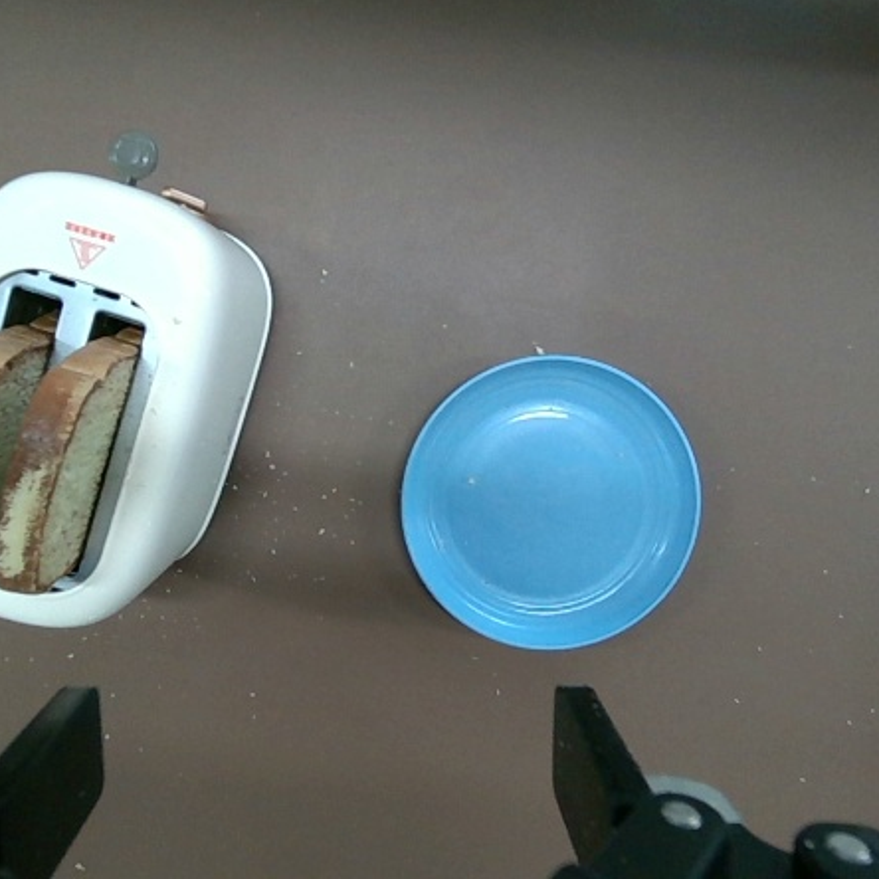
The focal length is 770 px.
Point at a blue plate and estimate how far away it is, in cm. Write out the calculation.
Position in the image: (551, 482)
Edge pixels: (402, 502), (699, 502)
Size in the image = 699 - 402 = 297 px
Real size ≈ 19.7 cm
Depth = focal length * real size / size in the image = 770 * 19.7 / 297 = 51.1 cm
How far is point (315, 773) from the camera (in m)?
0.547
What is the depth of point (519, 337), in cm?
52.3
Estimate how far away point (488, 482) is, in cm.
52.2
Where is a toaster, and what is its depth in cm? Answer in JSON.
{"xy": [97, 250], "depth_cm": 35.7}
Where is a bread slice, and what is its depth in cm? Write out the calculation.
Position in the image: (76, 412)
Edge pixels: (22, 591), (94, 340)
Size in the image = sqrt((94 - 22)^2 + (591 - 340)^2) = 261 px
Real size ≈ 10.8 cm
Depth = focal length * real size / size in the image = 770 * 10.8 / 261 = 31.9 cm
